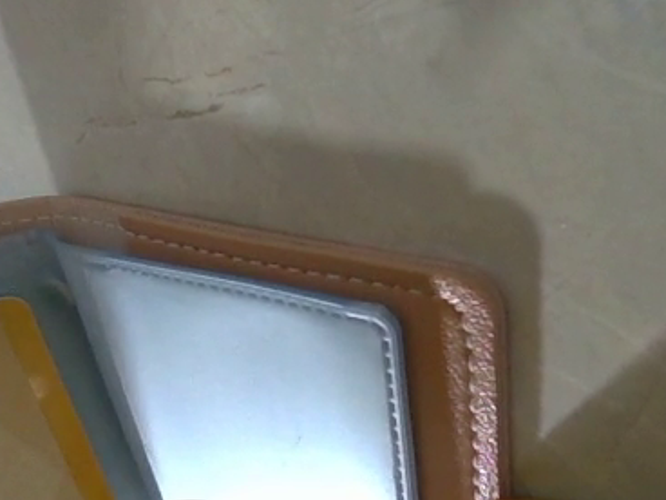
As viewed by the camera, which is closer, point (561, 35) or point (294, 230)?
point (561, 35)

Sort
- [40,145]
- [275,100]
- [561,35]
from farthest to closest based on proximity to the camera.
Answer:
[40,145] → [275,100] → [561,35]

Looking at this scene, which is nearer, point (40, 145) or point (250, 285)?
point (250, 285)

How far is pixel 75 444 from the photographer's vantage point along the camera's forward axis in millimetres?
128

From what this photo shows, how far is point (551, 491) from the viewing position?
0.277 feet

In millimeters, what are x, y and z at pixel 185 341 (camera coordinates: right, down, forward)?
(-22, 14, 105)

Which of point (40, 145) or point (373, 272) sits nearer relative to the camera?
point (373, 272)

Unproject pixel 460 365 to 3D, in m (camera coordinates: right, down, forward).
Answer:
(0.015, 0.013, 0.081)

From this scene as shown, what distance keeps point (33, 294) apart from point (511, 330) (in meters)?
0.08

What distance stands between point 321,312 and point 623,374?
0.04m

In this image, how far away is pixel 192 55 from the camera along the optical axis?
0.281 ft

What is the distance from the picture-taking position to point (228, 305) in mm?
96

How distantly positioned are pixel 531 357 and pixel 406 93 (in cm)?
3.2

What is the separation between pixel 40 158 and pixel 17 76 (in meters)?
0.01

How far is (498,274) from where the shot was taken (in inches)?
2.94

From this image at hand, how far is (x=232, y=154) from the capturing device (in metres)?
0.09

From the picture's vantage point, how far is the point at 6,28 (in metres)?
0.10

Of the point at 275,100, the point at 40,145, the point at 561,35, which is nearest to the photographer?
the point at 561,35

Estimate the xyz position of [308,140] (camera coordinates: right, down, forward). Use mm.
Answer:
(-3, -12, 81)

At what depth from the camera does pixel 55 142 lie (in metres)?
0.11

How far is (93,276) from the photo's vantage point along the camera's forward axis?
11.1cm
